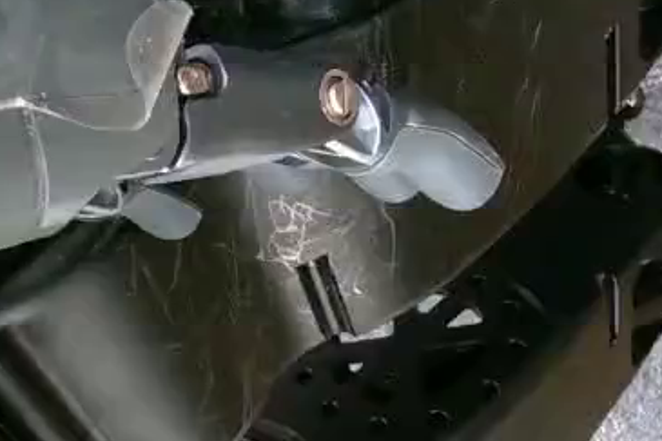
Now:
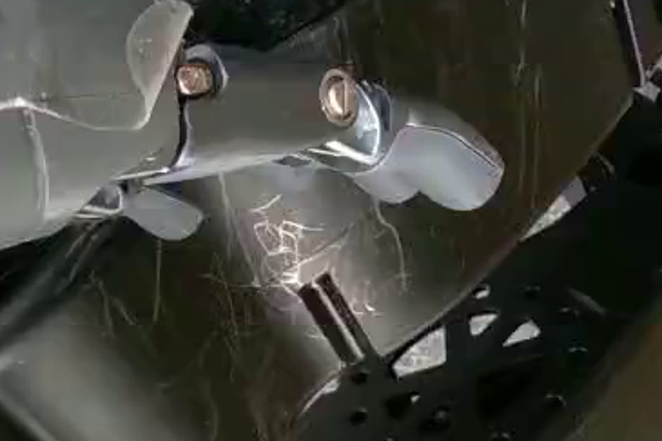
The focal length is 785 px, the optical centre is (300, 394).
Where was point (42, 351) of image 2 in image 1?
[69, 304]
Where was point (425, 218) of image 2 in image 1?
[422, 216]
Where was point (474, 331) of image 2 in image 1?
[421, 309]
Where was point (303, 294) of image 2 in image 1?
[300, 271]
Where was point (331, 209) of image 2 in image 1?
[338, 198]
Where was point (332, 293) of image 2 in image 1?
[326, 273]
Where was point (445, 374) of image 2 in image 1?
[390, 347]
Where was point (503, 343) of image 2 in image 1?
[446, 325]
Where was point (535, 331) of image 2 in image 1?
[478, 317]
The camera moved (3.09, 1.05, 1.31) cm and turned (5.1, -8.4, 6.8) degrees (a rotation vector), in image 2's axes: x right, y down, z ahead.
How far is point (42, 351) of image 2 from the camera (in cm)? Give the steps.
Same point in image 1: (69, 304)
Lens distortion: small
Without the rotation = (69, 304) rotated by (-5.1, 8.4, -6.8) degrees = (186, 396)
Disparity in x = 186 − 42 = 144 px
Pixels from centre = 186 − 300 = -114 px
Depth = (focal length × move right − pixels from centre × move ahead) / disparity = (785 × 3.09 − (-114) × 1.31) / 144 = (2425.65 − (-149.34)) / 144 = 2574.99 / 144 = 17.9 cm
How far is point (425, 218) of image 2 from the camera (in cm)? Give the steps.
Same point in image 1: (422, 216)
Lens distortion: small
Without the rotation = (422, 216) rotated by (-5.1, 8.4, -6.8) degrees = (522, 263)
Disparity in x = 522 − 425 = 97 px
Pixels from centre = 522 − 300 = 222 px
Depth = (focal length × move right − pixels from centre × move ahead) / disparity = (785 × 3.09 − 222 × 1.31) / 97 = (2425.65 − 290.82) / 97 = 2134.83 / 97 = 22.0 cm
